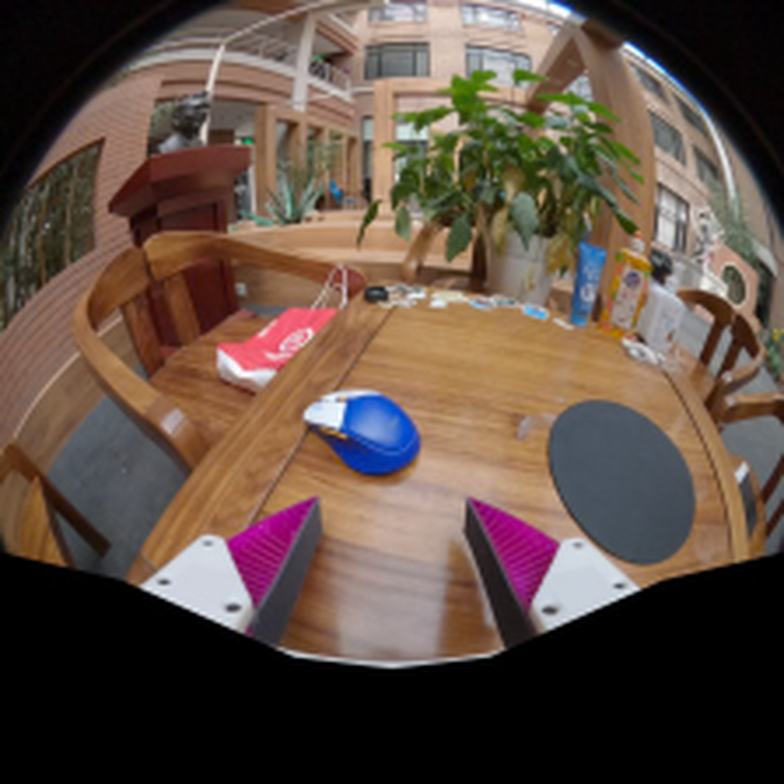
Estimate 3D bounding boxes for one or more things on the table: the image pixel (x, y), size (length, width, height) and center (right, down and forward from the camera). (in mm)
1. blue computer mouse: [376, 435], [96, 54, 37], [-25, 32, 254] mm

